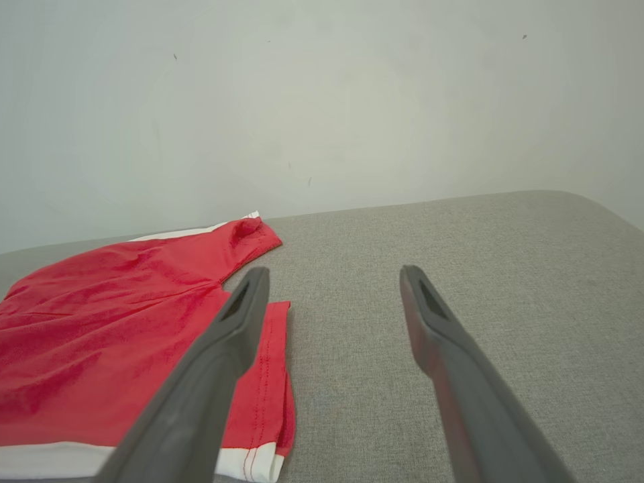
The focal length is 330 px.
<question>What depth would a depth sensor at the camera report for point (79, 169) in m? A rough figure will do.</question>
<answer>0.66 metres</answer>
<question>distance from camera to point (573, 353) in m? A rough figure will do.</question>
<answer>0.22 metres</answer>
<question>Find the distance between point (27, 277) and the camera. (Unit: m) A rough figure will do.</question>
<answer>0.34 metres</answer>
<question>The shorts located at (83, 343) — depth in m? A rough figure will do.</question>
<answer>0.28 metres</answer>
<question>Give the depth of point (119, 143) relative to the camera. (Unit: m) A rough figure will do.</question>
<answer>0.63 metres</answer>
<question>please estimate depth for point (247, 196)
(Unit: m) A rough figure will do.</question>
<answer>0.65 metres</answer>
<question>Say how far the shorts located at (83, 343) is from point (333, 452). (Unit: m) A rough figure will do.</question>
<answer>0.23 metres</answer>
